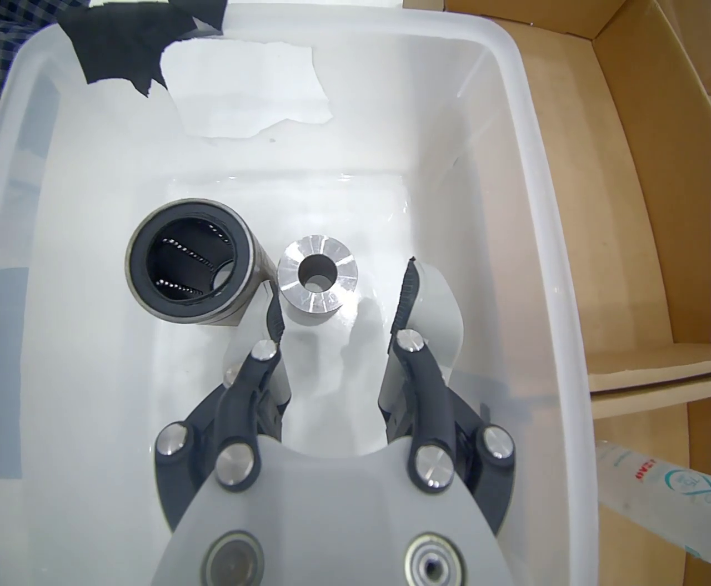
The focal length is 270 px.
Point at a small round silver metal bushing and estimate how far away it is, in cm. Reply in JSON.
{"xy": [317, 273], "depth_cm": 14.6}
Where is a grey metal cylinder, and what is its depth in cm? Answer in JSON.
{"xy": [196, 265], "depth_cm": 13.8}
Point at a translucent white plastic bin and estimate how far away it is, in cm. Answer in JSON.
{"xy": [428, 161], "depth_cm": 16.3}
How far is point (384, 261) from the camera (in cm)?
18.1
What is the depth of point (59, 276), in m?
0.11
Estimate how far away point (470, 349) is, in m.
0.13
